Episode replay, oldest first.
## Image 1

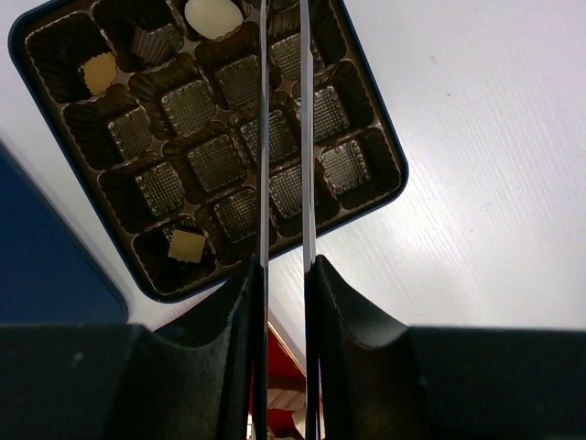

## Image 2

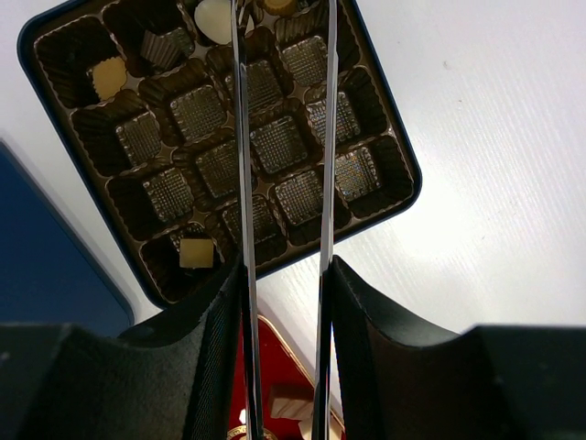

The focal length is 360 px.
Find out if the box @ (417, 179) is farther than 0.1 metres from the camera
yes

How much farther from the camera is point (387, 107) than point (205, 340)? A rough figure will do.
0.14 metres

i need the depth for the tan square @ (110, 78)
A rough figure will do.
0.21 metres

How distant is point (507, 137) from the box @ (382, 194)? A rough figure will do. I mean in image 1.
0.13 metres

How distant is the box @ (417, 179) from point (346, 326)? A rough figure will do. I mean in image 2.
0.15 metres

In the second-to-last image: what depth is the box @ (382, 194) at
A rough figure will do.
0.22 metres

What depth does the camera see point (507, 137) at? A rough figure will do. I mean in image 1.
0.28 metres

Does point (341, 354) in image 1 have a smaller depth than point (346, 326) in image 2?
yes

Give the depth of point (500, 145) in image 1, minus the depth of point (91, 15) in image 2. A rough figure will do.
0.08 metres

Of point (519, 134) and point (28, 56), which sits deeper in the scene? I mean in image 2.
point (519, 134)

